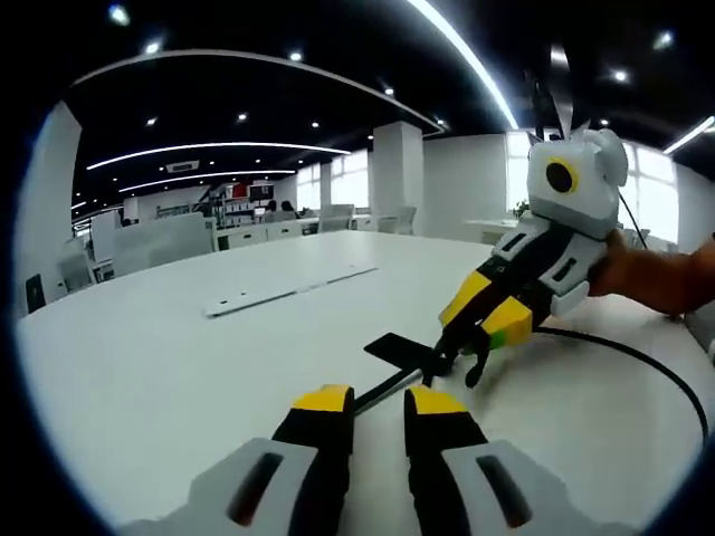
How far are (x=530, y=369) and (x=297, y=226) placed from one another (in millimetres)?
2442

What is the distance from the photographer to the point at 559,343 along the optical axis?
0.507 feet

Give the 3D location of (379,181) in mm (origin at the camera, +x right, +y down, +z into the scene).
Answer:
(98, -1780, 4264)

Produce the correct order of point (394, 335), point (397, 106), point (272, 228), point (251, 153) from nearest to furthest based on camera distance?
point (394, 335)
point (272, 228)
point (397, 106)
point (251, 153)

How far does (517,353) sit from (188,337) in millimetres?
295

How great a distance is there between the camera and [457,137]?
4.221m

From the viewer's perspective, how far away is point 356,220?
9.410 feet

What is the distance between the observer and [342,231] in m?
1.023

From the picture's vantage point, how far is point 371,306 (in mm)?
255

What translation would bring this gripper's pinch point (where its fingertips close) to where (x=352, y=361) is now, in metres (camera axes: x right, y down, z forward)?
(-0.013, 0.011, 0.037)

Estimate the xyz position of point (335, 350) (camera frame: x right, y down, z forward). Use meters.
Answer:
(-0.030, 0.058, 0.174)

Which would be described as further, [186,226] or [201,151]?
[201,151]

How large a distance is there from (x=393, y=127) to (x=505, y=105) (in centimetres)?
213.0

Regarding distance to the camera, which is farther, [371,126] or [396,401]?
[371,126]

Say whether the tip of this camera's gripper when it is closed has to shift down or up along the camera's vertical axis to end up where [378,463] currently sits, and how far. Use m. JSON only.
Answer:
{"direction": "down", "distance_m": 0.035}

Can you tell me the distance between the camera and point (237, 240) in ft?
6.108

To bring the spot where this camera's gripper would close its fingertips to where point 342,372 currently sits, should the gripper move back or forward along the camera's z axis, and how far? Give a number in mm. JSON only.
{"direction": "forward", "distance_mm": 25}

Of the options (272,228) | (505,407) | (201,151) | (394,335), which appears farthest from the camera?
(201,151)

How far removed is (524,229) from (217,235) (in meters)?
2.270

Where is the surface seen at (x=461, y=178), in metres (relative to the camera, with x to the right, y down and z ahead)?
(1.825, -2.011, 4.384)

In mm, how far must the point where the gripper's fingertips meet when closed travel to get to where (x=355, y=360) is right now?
41

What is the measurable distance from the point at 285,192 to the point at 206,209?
219.8 centimetres

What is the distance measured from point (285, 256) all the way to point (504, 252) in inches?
19.24

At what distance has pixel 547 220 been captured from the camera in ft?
0.495

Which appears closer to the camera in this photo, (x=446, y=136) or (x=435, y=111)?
(x=435, y=111)

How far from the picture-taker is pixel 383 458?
84 mm

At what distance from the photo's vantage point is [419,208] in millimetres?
4363
